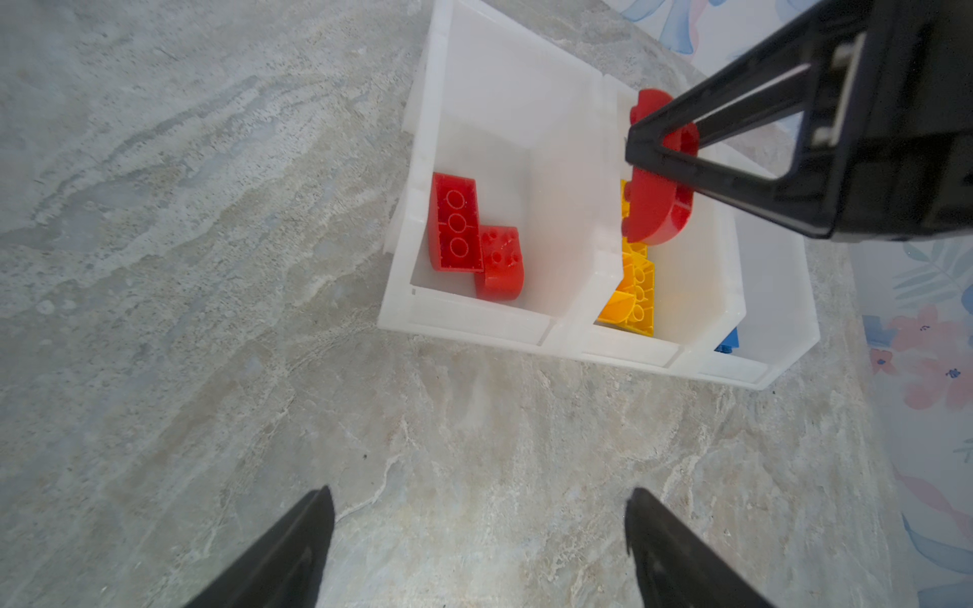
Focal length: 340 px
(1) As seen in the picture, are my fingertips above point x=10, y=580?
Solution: Yes.
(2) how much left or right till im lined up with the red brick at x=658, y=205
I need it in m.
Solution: 0.091 m right.
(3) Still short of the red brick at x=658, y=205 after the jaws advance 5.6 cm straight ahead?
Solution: Yes.
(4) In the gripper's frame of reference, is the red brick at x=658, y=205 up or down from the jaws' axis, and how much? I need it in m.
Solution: 0.056 m up.
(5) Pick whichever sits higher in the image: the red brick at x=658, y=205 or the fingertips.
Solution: The red brick at x=658, y=205.
